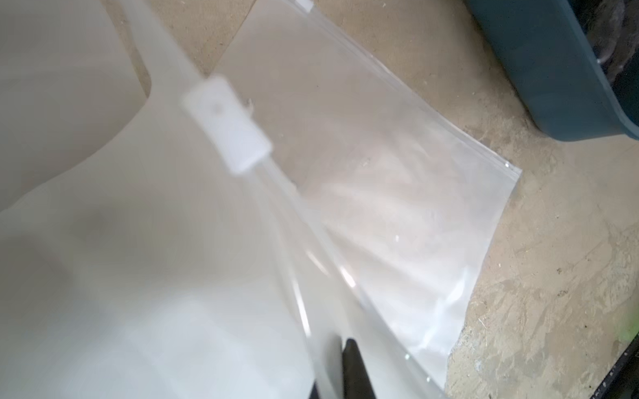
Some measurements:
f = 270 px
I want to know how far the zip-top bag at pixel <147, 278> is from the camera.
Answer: 0.162 m.
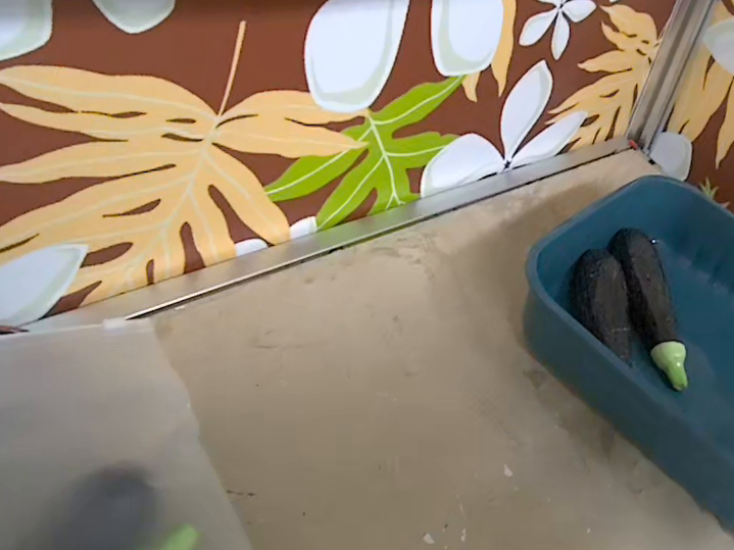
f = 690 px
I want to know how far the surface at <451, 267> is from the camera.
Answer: 0.593 m.
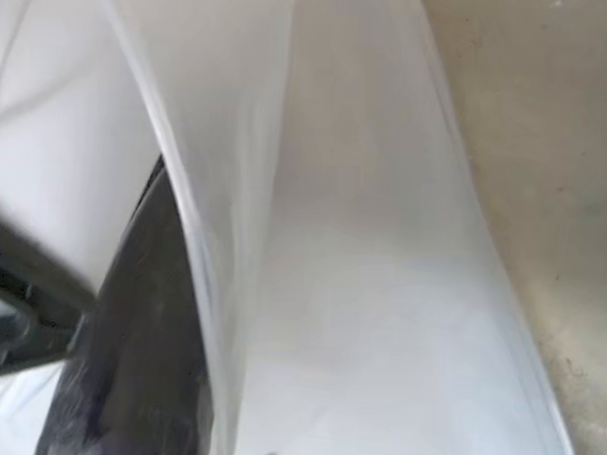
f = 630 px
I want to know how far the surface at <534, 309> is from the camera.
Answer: 0.250 m.
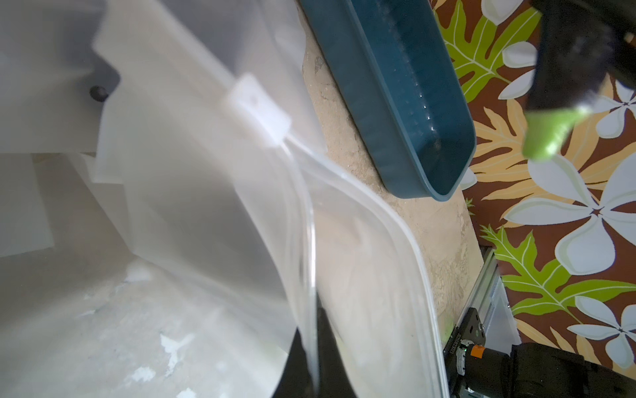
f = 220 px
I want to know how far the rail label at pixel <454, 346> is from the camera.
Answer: 0.376 m.
